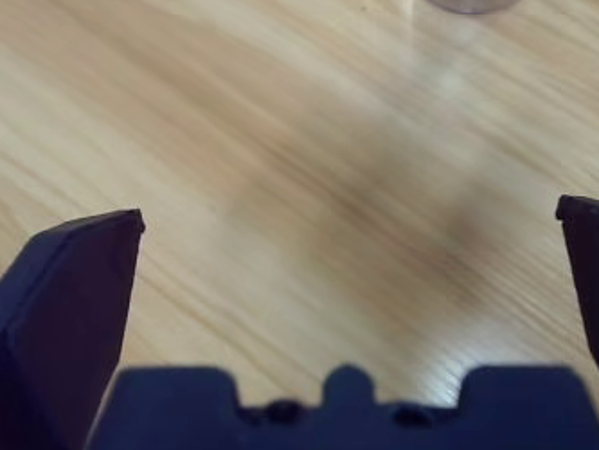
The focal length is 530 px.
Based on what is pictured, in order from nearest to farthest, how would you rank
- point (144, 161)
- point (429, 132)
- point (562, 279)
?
point (562, 279)
point (429, 132)
point (144, 161)

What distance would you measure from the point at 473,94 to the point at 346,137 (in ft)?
0.21

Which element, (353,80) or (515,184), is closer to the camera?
(515,184)

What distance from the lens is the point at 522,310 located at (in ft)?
0.75

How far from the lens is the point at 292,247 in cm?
25.3

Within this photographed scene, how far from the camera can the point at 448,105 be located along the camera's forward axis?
0.819 ft

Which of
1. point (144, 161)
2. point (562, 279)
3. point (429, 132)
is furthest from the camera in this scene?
point (144, 161)

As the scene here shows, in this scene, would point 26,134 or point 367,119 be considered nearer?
point 367,119

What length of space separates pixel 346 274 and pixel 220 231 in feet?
0.21

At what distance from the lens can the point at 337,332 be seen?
242 mm

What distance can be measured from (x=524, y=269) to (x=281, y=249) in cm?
11.1

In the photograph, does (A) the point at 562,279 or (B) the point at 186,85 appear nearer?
(A) the point at 562,279

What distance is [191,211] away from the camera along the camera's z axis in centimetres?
26.6

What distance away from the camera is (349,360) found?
0.24 m

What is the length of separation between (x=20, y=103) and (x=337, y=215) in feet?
0.58

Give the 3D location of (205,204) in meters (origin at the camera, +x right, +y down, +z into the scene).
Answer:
(-0.045, -0.010, 0.265)

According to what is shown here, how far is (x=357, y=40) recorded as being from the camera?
26.4cm

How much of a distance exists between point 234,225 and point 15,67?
0.15 meters

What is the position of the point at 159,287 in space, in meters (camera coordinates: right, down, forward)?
(-0.067, 0.030, 0.263)

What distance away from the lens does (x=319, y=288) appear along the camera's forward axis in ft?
0.81

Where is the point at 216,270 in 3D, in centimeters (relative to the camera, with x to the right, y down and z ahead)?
(-3.9, 2.2, 25.8)

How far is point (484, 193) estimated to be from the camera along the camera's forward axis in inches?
9.44
